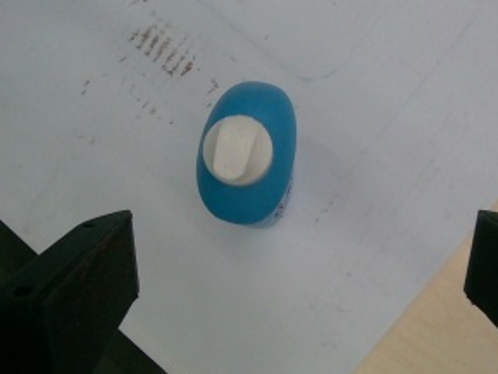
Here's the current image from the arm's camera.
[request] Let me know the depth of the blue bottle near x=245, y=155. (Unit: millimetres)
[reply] 165 mm
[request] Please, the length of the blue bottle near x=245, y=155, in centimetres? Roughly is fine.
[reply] 8 cm
